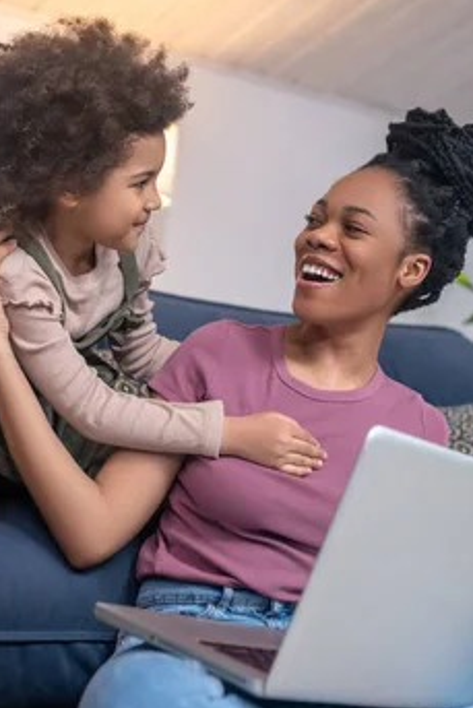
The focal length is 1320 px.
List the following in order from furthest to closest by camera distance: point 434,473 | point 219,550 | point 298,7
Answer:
point 298,7, point 219,550, point 434,473

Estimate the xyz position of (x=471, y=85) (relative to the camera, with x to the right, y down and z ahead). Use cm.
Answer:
(121, -138, 672)

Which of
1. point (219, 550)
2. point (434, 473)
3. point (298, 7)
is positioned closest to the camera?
point (434, 473)

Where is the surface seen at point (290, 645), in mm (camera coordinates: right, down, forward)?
(46, 247, 1128)

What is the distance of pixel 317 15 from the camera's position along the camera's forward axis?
606cm

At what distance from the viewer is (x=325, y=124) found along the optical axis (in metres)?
6.72

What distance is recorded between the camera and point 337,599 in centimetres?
115

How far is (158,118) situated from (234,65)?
16.0ft

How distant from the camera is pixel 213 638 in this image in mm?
1256

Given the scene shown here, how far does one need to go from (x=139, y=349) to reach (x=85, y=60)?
439mm

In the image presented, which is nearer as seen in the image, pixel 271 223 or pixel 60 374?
pixel 60 374

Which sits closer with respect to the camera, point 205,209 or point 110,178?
point 110,178

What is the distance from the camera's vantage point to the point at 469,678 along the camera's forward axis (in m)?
1.34

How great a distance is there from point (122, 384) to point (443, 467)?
723mm

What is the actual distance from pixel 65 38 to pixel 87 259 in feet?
0.94

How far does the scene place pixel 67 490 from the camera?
151 cm

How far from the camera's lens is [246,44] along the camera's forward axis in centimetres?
621

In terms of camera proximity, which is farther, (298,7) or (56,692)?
(298,7)

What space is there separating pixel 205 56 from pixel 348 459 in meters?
4.93

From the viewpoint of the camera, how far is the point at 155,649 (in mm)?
1269

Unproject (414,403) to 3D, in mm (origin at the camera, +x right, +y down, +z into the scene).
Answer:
(225, 63, 1673)

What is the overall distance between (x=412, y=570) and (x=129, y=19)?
4.95 metres

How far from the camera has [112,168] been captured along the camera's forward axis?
161cm
